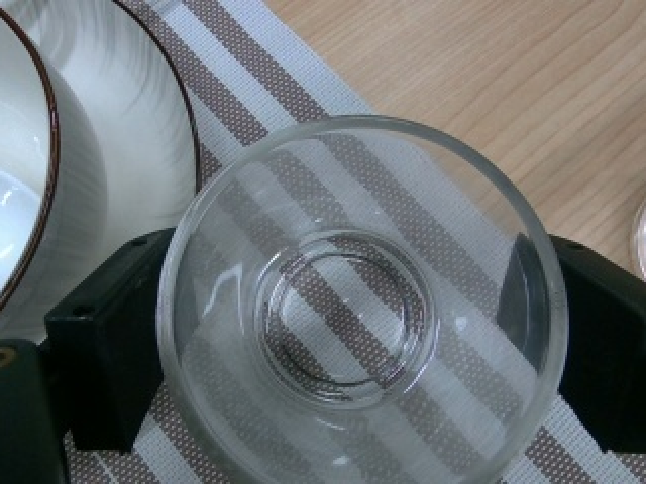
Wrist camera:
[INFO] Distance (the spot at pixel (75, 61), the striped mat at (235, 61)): 6.3 cm
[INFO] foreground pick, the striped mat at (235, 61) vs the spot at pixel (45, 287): the spot at pixel (45, 287)
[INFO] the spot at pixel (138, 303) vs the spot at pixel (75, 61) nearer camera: the spot at pixel (138, 303)
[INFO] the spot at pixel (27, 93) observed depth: 14.5 cm
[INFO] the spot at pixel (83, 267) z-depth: 11.7 cm
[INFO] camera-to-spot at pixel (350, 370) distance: 15.2 cm
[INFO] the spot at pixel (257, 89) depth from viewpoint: 18.0 cm
